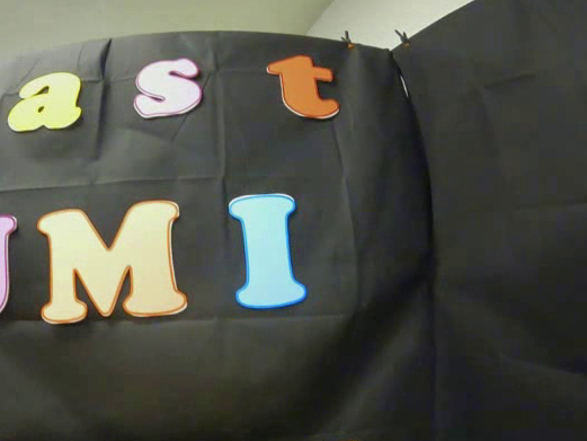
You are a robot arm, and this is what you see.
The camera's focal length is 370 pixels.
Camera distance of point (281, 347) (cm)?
80.3
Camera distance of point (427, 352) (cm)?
87.3
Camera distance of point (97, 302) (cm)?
76.6
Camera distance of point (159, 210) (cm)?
85.5
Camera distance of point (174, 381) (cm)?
74.7
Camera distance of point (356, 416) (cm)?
80.5
